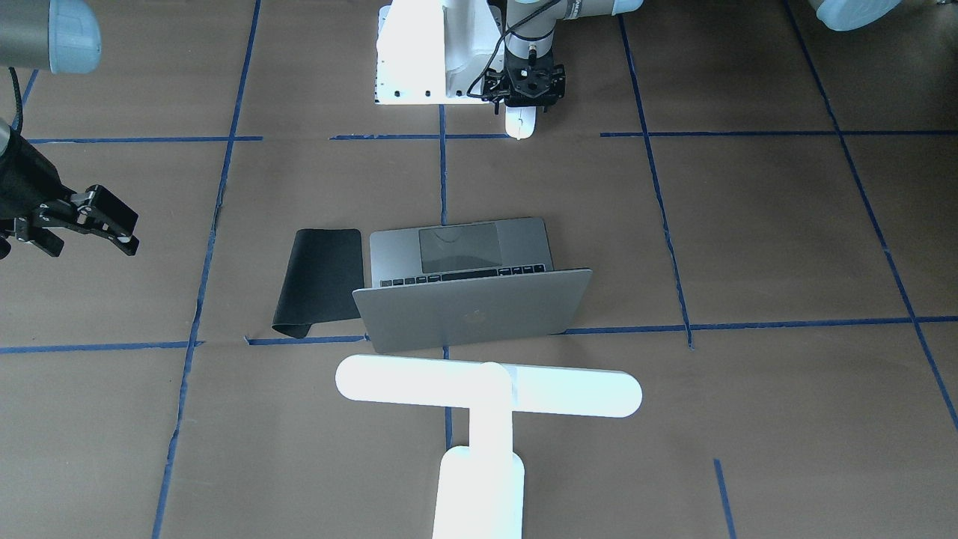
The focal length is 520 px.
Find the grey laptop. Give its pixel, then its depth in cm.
(483, 284), 65.6 cm
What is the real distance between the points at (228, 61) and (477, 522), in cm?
103.7
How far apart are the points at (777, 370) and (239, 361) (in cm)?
85.9
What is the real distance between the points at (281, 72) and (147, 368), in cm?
61.5
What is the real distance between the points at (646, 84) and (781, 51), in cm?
33.7
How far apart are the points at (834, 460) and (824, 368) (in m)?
0.144
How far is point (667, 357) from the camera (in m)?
0.841
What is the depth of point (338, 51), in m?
1.074
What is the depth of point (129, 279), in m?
0.851
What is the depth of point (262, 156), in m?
0.962
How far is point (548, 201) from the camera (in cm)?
95.3
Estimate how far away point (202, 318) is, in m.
0.832
